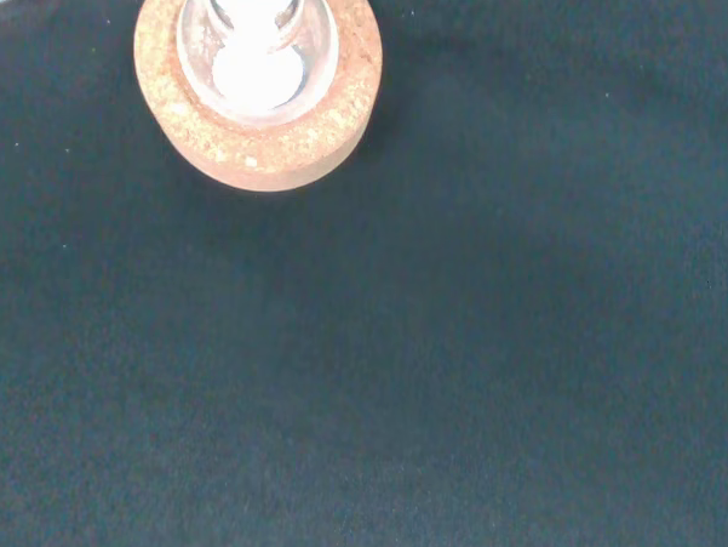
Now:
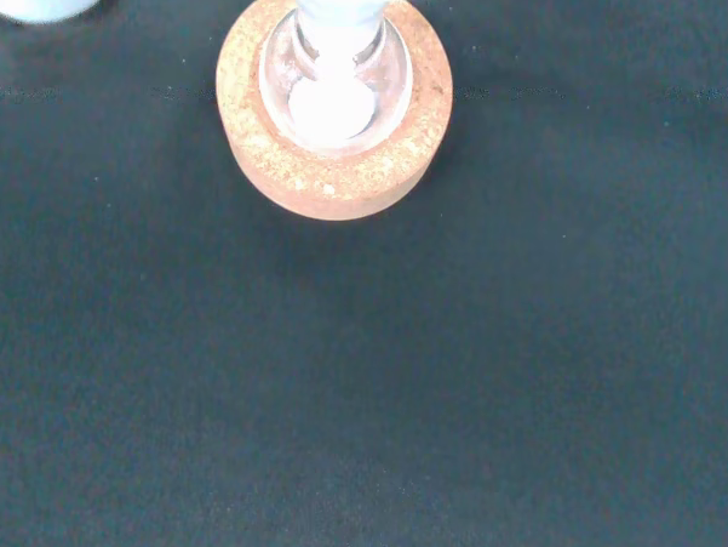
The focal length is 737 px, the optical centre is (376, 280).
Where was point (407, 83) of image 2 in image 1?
[332, 51]
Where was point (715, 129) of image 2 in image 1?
[657, 101]
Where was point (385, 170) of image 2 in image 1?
[310, 142]
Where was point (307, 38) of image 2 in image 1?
[219, 4]
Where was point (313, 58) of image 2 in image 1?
[228, 26]
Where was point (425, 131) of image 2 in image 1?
[352, 102]
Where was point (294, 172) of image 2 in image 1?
[215, 143]
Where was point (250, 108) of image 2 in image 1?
[169, 74]
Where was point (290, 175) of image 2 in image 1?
[210, 145]
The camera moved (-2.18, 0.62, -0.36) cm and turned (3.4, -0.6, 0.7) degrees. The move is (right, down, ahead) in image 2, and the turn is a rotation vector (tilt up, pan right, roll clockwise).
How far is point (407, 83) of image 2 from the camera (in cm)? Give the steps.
In image 1: (332, 51)
Lens distortion: small
Without the rotation = (332, 51) rotated by (-3.4, 0.6, -0.7) degrees = (338, 99)
Disparity in x = 338 − 407 = -69 px
Pixels from centre = 338 − 376 = -38 px
Depth = (focal length × move right − pixels from centre × move ahead) / disparity = (737 × (-2.18) − (-38) × (-0.36)) / (-69) = (-1606.66 − 13.68) / (-69) = -1620.34 / (-69) = 23.5 cm
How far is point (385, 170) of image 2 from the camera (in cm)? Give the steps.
In image 1: (310, 142)
Lens distortion: small
Without the rotation = (310, 142) rotated by (-3.4, 0.6, -0.7) degrees = (317, 188)
Disparity in x = 317 − 385 = -68 px
Pixels from centre = 317 − 376 = -59 px
Depth = (focal length × move right − pixels from centre × move ahead) / disparity = (737 × (-2.18) − (-59) × (-0.36)) / (-68) = (-1606.66 − 21.24) / (-68) = -1627.9 / (-68) = 23.9 cm
